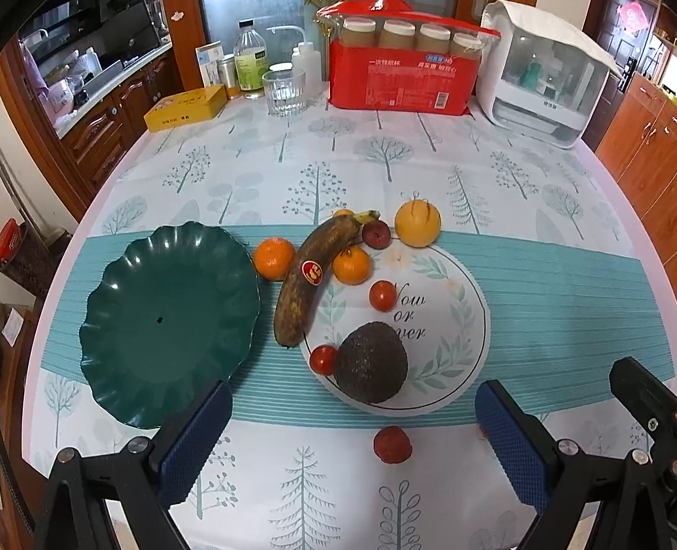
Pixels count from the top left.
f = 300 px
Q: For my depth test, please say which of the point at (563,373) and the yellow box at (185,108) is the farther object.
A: The yellow box at (185,108), it's more distant.
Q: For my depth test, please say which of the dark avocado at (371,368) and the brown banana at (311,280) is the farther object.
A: The brown banana, it's more distant.
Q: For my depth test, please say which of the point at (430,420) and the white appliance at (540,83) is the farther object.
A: The white appliance at (540,83), it's more distant.
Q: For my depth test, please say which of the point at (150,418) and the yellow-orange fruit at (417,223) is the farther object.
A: The yellow-orange fruit at (417,223), it's more distant.
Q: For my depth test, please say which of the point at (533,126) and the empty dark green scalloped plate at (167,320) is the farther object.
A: The point at (533,126), it's more distant.
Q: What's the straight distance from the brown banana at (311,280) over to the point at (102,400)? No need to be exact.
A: Around 26 centimetres, point to point.
